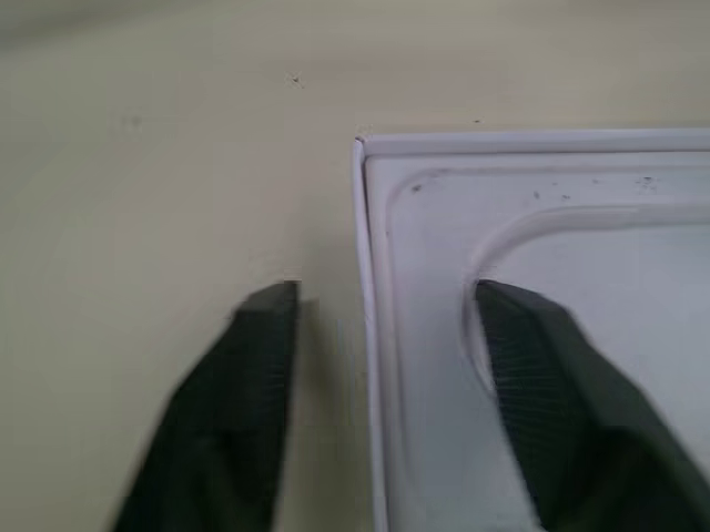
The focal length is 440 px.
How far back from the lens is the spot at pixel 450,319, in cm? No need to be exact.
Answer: approx. 10 centimeters
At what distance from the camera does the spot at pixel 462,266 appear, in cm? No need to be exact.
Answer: approx. 11 centimeters
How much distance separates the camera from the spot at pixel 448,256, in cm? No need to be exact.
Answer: approx. 11 centimeters
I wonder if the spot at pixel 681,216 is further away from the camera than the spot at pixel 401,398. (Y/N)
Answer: Y
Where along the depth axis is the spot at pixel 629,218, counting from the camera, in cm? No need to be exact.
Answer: approx. 12 centimeters
